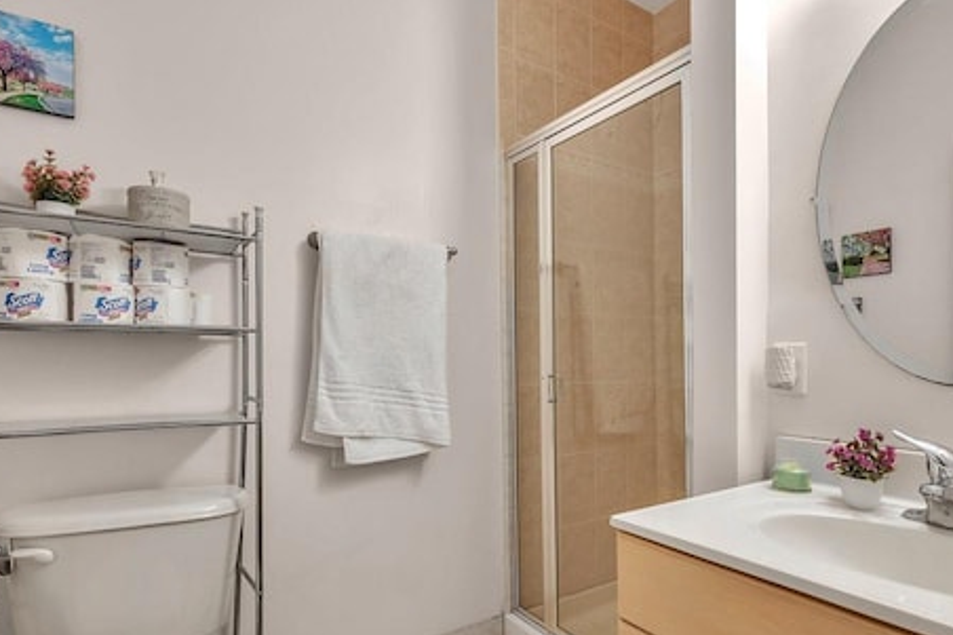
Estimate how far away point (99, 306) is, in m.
1.211
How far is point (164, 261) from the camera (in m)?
1.302
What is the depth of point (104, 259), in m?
1.221
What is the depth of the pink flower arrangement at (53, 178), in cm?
118.2
